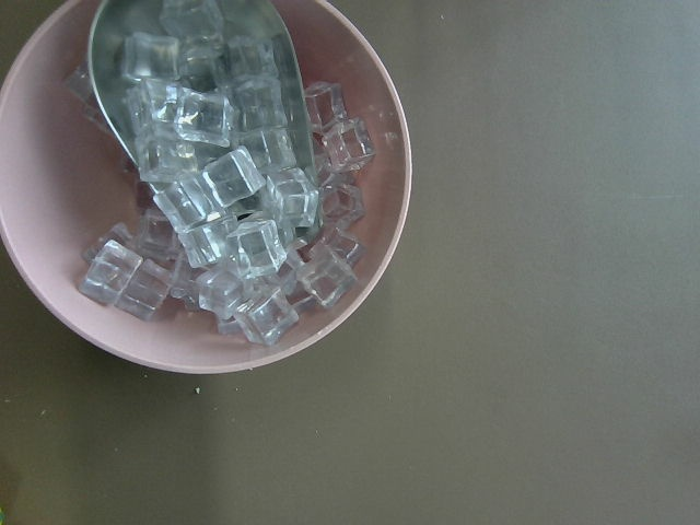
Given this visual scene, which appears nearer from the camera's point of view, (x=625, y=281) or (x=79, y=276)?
(x=79, y=276)

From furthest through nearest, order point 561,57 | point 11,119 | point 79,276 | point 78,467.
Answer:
point 561,57, point 78,467, point 79,276, point 11,119

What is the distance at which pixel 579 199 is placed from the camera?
1.182 feet

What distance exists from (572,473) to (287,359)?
0.220 metres

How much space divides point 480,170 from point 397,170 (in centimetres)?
11.2

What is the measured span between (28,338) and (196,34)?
0.224m

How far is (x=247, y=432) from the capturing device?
0.339 m

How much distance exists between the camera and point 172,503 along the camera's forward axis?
0.334 m

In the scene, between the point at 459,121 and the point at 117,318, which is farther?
the point at 459,121

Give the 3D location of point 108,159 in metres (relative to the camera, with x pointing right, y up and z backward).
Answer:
(-0.145, 0.061, -0.304)

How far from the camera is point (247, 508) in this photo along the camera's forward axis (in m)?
0.338

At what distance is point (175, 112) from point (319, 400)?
0.205m

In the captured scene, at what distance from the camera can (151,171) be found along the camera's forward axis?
0.249m

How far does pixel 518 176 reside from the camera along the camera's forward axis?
1.167 feet

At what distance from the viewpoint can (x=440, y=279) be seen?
1.152 feet

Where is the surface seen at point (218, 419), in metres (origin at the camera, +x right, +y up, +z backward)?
(-0.088, -0.106, -0.337)

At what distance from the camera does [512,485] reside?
14.04 inches

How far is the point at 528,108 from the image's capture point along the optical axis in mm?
356

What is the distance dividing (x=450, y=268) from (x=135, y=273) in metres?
0.202

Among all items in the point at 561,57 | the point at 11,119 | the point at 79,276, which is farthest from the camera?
the point at 561,57

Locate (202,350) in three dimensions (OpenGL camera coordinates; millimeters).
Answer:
(-77, -47, -264)

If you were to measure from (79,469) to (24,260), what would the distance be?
0.166 meters
